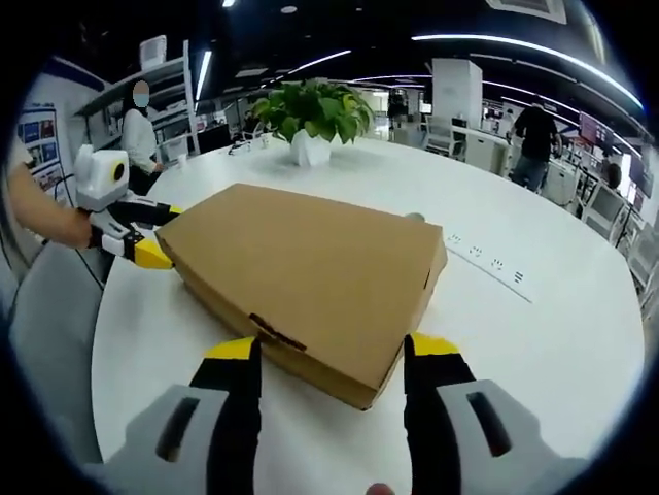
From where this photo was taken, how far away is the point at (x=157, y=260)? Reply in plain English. Estimated at 173 millimetres.
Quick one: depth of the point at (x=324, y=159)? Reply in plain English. It's about 698 millimetres away.
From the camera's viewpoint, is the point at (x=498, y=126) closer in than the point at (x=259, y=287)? no
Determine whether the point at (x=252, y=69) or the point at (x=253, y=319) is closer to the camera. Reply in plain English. the point at (x=253, y=319)
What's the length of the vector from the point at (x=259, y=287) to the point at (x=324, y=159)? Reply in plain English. Approximately 647 millimetres.
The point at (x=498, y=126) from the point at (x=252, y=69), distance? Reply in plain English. It comes to 6513 millimetres.
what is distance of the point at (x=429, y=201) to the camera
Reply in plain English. About 429 millimetres from the camera.
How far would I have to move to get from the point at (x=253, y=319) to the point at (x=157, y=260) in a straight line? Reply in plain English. It comes to 149 millimetres.
